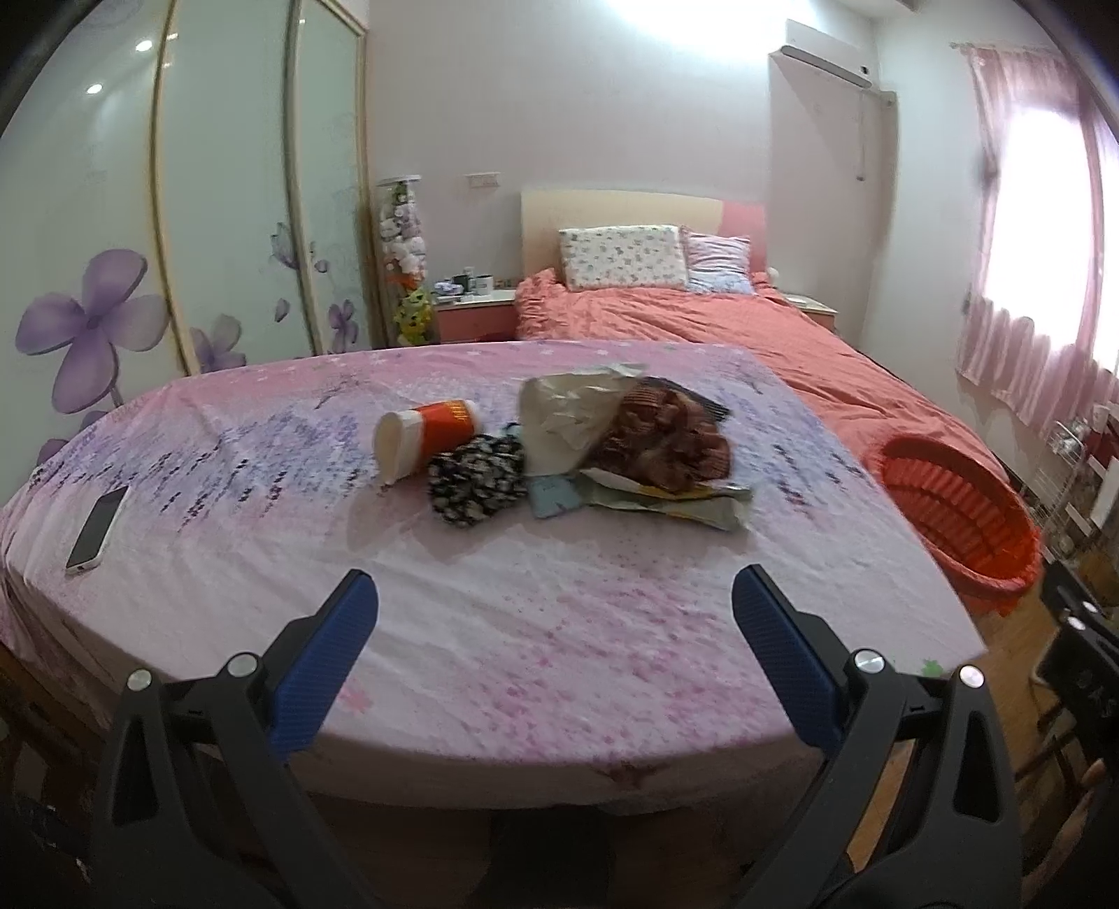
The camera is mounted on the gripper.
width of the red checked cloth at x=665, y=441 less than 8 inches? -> Yes
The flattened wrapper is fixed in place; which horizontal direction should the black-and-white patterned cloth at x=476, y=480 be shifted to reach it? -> Right
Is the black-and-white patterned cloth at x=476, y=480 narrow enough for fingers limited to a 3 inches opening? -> Yes
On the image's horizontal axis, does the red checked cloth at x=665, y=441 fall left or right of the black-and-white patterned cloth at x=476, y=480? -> Right
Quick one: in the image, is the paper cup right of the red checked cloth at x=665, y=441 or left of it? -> Left
